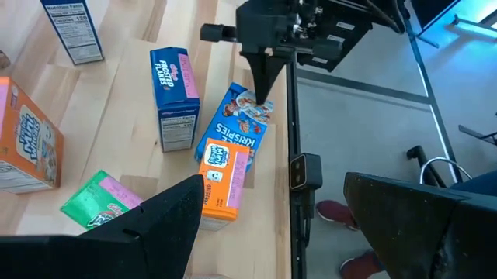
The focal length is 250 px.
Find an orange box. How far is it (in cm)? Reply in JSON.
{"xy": [32, 139], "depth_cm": 24.1}
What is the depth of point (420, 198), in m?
0.07
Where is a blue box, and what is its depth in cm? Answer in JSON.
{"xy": [241, 119], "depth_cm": 37.1}
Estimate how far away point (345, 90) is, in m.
1.93
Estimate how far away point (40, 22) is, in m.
0.38
